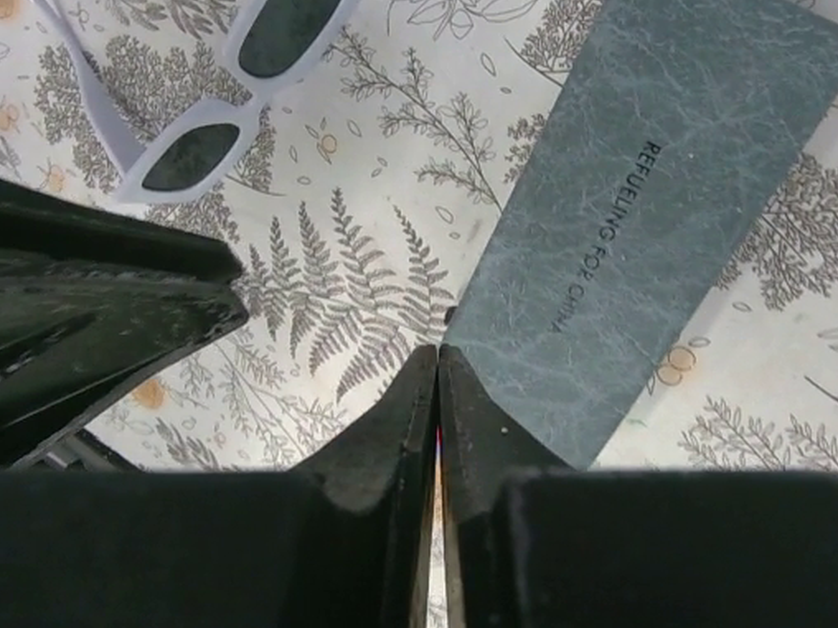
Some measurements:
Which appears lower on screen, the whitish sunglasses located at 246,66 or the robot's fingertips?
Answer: the robot's fingertips
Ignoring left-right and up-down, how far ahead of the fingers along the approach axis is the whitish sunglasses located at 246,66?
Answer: 13.3cm
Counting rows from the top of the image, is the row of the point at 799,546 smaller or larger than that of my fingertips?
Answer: larger
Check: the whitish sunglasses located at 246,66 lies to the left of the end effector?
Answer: yes
